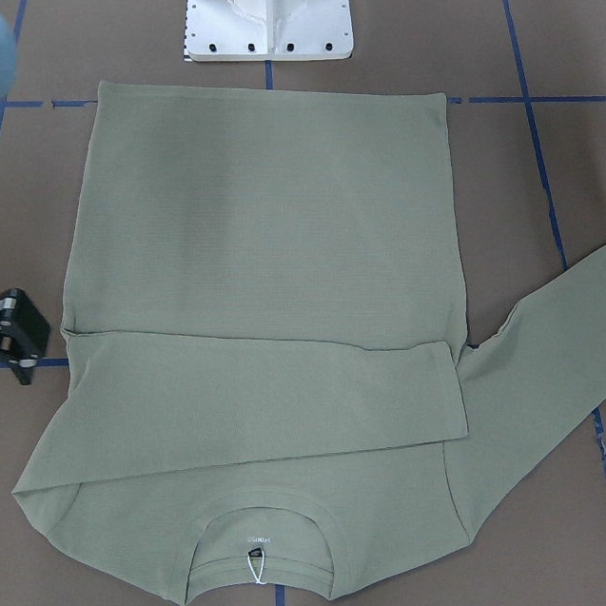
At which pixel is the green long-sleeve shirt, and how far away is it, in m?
(278, 393), 0.808 m
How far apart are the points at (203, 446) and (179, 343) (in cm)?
13.1
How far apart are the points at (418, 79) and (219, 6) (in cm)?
34.2
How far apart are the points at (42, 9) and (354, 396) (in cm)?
79.4
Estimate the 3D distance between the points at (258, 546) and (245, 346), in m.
0.234
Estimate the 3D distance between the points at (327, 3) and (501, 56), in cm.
29.5
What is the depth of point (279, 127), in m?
0.974
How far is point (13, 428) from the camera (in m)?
0.782
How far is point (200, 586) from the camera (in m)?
0.718
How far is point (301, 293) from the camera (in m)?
0.868
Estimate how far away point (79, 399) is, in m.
0.781
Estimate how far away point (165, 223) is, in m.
0.905
